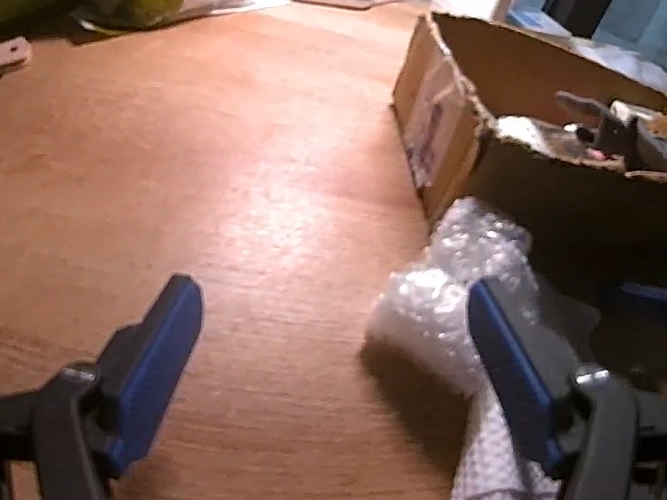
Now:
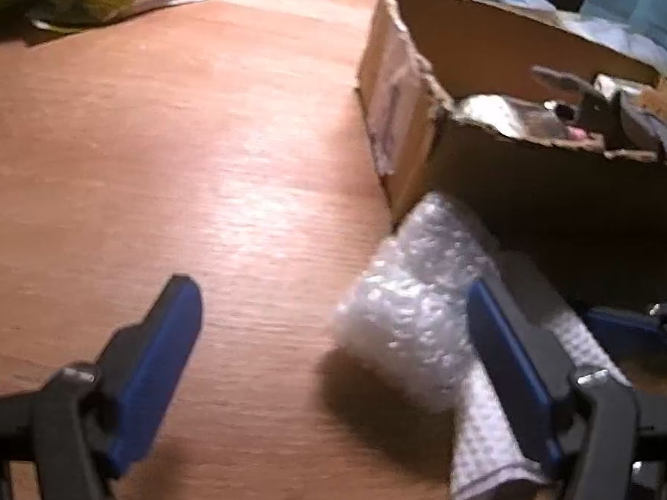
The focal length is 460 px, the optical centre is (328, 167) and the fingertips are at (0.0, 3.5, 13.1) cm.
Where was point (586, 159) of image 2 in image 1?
[608, 178]
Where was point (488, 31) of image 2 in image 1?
[517, 56]
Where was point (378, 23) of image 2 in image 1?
[418, 45]
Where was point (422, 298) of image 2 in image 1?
[456, 298]
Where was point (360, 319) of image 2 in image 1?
[402, 319]
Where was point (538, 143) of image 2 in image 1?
[569, 162]
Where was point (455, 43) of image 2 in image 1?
[487, 67]
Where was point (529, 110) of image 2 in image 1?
[551, 131]
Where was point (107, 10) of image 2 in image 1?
[152, 15]
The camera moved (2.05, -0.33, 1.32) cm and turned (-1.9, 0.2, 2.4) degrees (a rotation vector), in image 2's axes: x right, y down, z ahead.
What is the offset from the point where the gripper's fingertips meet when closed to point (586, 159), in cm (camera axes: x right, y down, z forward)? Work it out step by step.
In image 1: (608, 178)
Lens distortion: too large to triangulate
Depth ≈ 17.4 cm
Right of the camera ≈ 11.0 cm
Down from the camera ≈ -0.4 cm
From the fingertips = (right, down, depth) − fingertips = (11.0, -0.4, 17.4) − (0.0, 3.5, 13.1) = (11.0, -3.9, 4.3) cm
Between the fingers? no
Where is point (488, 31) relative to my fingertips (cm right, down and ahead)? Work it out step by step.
In image 1: (517, 56)
Lens distortion: too large to triangulate
Depth ≈ 27.4 cm
Right of the camera ≈ 10.3 cm
Down from the camera ≈ -8.8 cm
From the fingertips = (right, down, depth) − fingertips = (10.3, -8.8, 27.4) − (0.0, 3.5, 13.1) = (10.3, -12.3, 14.3) cm
Between the fingers? no
